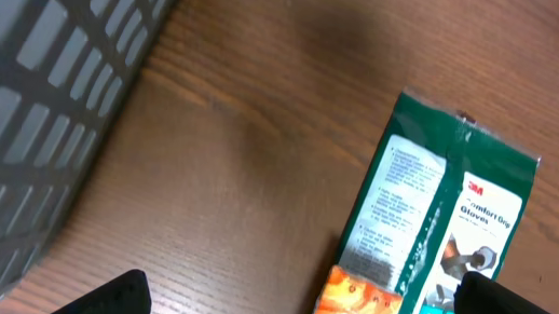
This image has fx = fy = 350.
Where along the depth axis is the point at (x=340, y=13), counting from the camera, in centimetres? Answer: 30.2 centimetres
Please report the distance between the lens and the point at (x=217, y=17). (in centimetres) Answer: 29.1 centimetres
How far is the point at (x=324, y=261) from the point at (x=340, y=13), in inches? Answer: 8.2 inches
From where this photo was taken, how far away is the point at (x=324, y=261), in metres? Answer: 0.272 metres
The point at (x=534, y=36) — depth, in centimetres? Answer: 31.8 centimetres
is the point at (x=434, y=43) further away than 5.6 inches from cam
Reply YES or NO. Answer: YES
